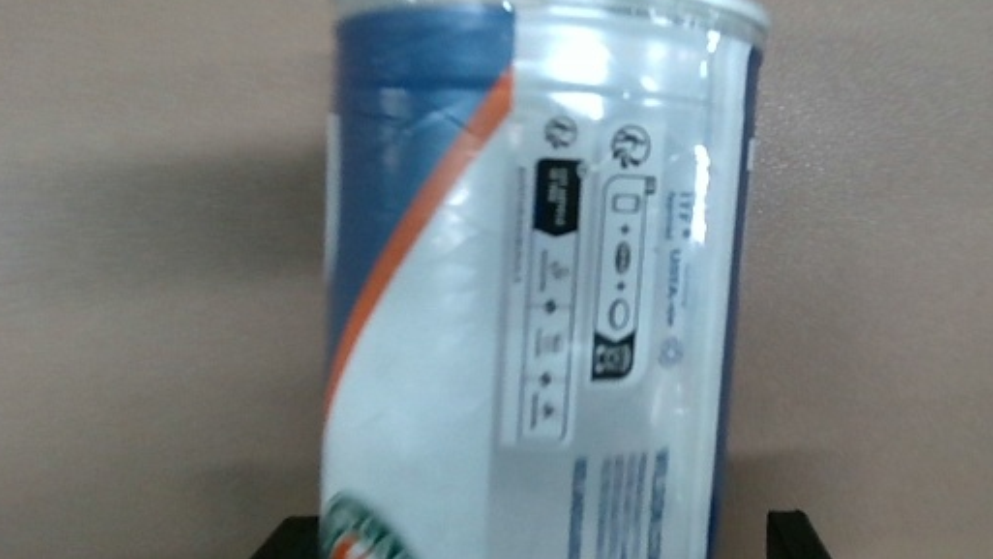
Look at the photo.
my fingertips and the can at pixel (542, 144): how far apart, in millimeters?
That's about 97 millimeters.
